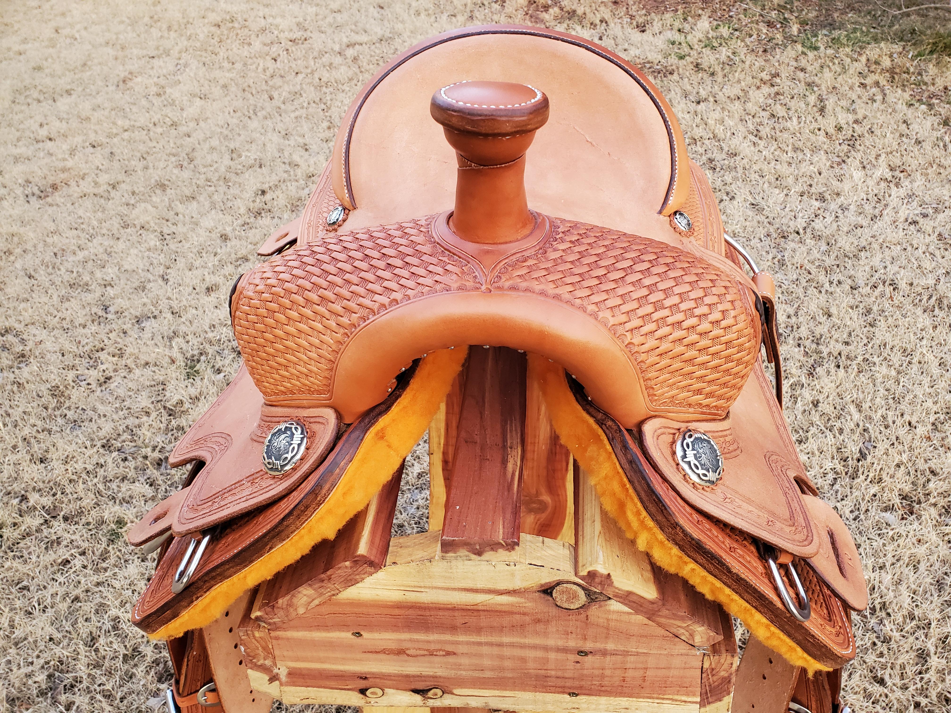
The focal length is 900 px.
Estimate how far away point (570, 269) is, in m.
0.61
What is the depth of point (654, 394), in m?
0.62
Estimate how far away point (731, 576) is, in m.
0.61
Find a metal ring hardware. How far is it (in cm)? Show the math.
Pixel: (786, 591)
Edges: (771, 557), (807, 621)
Size in the image = sqrt((807 - 771)**2 + (621 - 557)**2) = 73 px
Real size ~ 5.0 cm
Depth = focal length * real size / size in the image = 900 * 5.0 / 73 = 61.6 cm
